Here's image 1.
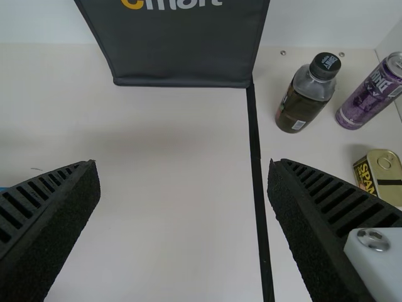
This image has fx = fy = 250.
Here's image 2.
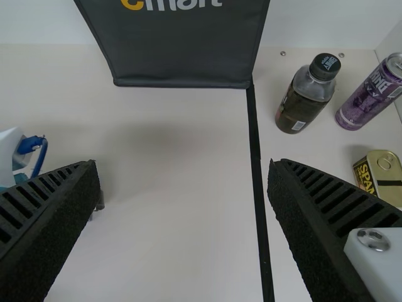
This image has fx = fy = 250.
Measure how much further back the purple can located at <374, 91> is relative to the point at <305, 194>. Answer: 320 mm
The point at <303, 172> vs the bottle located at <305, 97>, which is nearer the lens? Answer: the point at <303, 172>
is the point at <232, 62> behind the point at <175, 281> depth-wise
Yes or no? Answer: yes
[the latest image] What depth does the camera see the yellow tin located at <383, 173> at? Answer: 416 mm
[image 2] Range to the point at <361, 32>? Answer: 564 mm
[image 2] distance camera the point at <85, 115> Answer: 509 mm
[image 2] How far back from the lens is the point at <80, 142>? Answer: 483 mm
